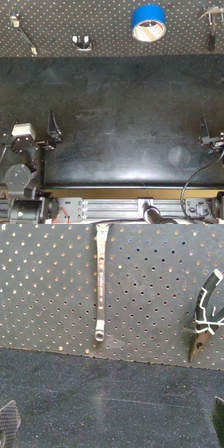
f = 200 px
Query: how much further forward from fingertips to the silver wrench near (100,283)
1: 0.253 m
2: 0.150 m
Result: 1
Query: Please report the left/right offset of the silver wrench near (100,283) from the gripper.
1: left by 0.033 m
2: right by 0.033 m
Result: 1
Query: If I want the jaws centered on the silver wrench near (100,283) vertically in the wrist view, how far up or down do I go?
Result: Up by 0.006 m.
